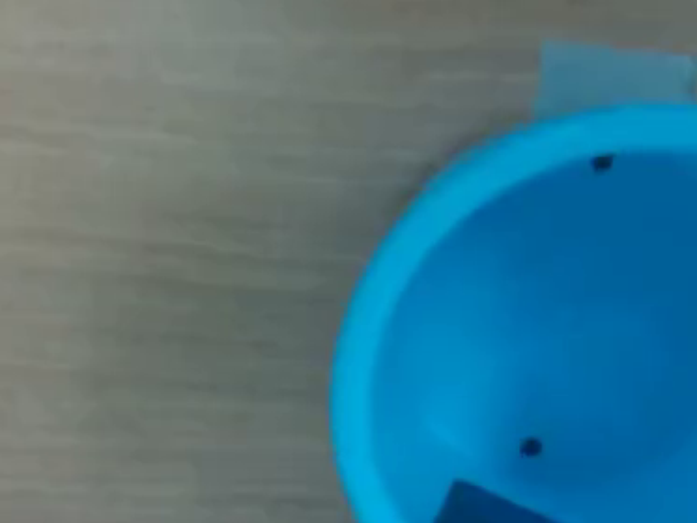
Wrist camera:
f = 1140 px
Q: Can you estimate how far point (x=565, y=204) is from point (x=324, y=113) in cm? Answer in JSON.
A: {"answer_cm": 6}
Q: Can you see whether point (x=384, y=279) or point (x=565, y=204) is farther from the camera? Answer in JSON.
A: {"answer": "point (x=565, y=204)"}
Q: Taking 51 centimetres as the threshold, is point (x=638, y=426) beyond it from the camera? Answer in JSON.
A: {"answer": false}
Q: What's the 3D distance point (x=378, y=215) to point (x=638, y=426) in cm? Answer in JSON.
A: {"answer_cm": 8}
